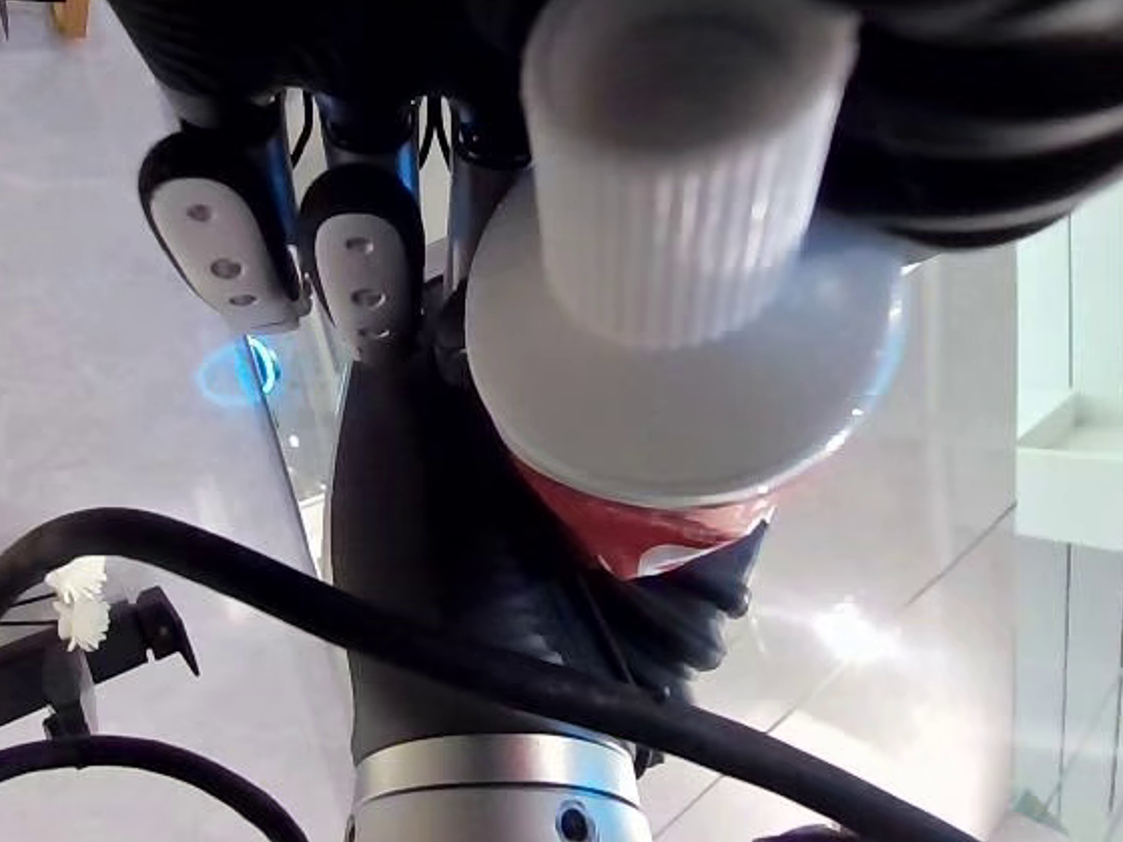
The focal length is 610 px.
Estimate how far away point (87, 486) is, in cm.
43.9
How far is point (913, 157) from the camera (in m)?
0.07
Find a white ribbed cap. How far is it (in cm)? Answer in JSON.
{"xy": [684, 77], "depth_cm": 5.1}
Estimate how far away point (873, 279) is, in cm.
8.1
